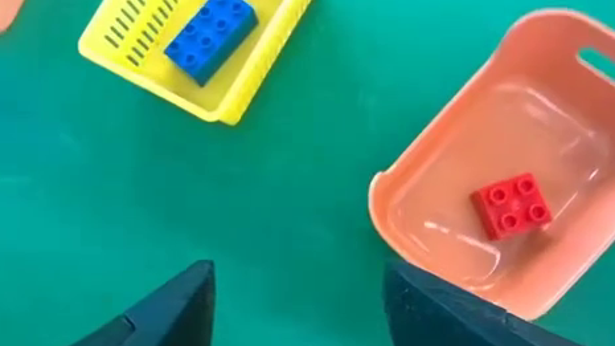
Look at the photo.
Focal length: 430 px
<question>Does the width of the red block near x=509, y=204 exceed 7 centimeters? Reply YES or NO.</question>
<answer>NO</answer>
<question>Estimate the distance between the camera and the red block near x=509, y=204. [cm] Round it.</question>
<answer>It's roughly 25 centimeters from the lens.</answer>
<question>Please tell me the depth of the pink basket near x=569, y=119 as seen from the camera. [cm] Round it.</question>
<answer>27 centimeters.</answer>
